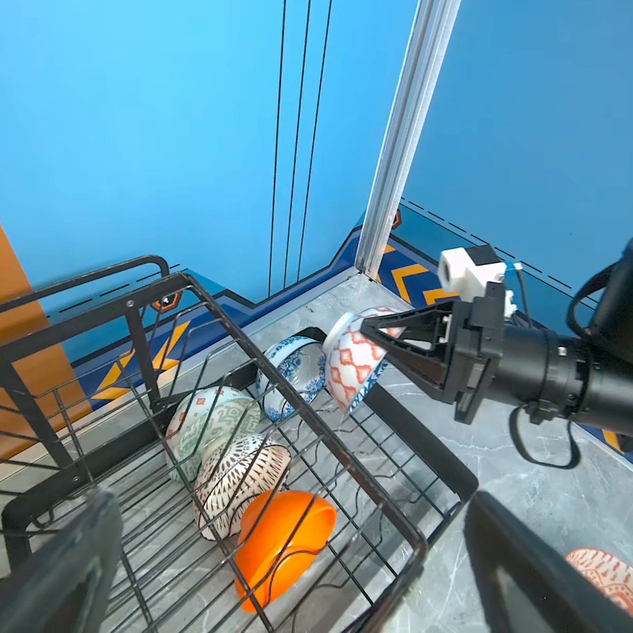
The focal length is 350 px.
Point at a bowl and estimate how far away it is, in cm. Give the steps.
Location: (271, 565)
Endpoints: (244, 512), (309, 566)
Size in pixels = √((309 - 244)² + (566 - 512)²) = 85 px
Physical size ≈ 8.9 cm
Depth = focal length · physical size / size in pixels = 350 · 8.9 / 85 = 36.6 cm
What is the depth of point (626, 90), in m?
0.42
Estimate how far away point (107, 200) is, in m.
0.37
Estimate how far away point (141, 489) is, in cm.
41.5
